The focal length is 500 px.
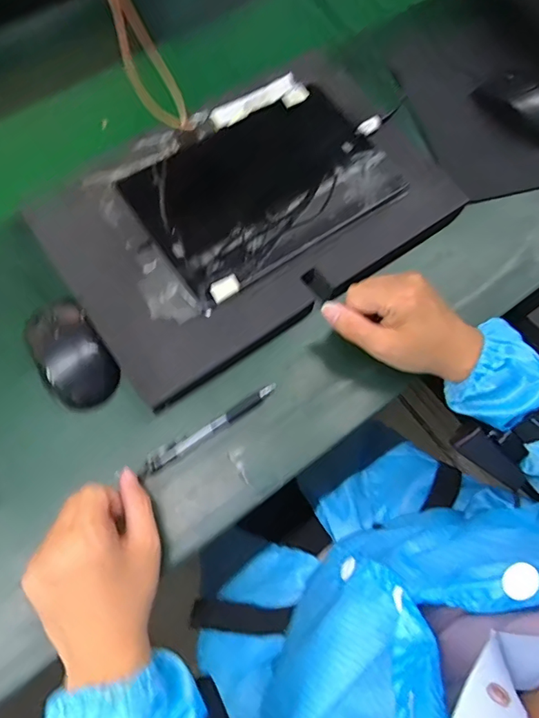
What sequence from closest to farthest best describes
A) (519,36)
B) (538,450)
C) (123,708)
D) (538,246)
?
(123,708), (538,450), (538,246), (519,36)

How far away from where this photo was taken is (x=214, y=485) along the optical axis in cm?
43.8

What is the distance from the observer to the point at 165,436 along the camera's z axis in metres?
0.453

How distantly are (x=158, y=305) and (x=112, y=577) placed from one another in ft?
0.764

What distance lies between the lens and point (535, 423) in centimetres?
44.0

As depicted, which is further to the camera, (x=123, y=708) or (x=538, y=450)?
(x=538, y=450)

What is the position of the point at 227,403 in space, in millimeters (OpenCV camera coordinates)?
(-39, 41, 458)

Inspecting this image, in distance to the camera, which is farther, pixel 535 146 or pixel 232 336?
pixel 535 146

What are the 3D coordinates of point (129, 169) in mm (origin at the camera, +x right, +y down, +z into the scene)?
(-142, -193, 503)

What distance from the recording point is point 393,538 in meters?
0.429

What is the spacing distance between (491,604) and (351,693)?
0.108m

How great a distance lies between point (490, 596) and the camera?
27.9 centimetres

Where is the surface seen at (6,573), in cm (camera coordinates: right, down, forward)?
(-21.4, 17.4, 40.3)

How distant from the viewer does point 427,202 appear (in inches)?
19.98

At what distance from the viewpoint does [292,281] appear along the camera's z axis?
1.554 feet

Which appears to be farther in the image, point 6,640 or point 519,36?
point 519,36

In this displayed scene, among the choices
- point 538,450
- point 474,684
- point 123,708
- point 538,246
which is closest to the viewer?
point 474,684

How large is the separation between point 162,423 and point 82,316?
0.122 metres

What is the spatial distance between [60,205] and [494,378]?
0.432 meters

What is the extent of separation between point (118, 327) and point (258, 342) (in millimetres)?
128

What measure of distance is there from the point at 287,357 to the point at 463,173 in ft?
1.177

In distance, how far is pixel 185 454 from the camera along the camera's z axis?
0.441m

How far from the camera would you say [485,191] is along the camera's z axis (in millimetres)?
620
